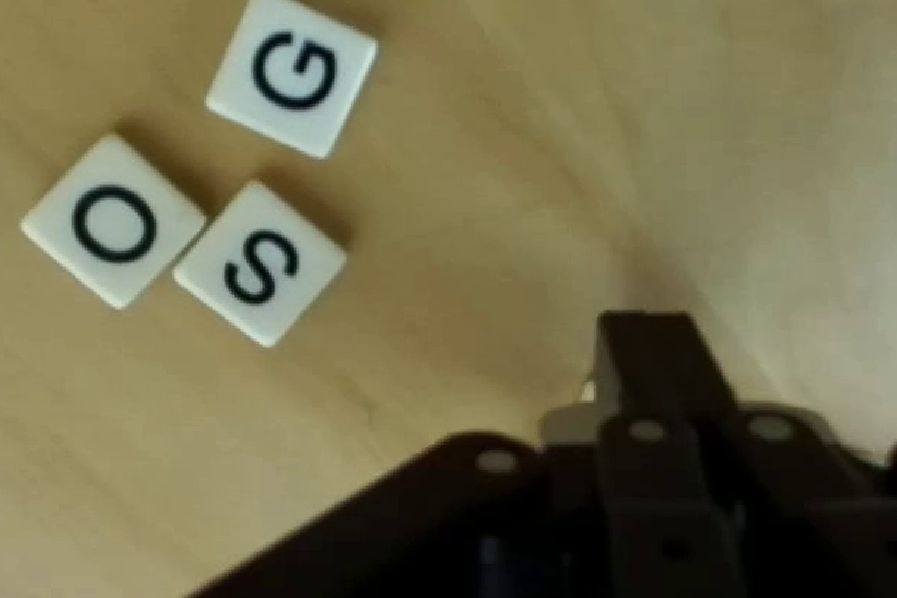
> To grasp the tile at pixel [115, 222], what opening width is needed (centimetres)? Number only.
1.9
> Looking at this photo, what's the depth of the tile at pixel [115, 222] (centimetres)? Number only.
15.1
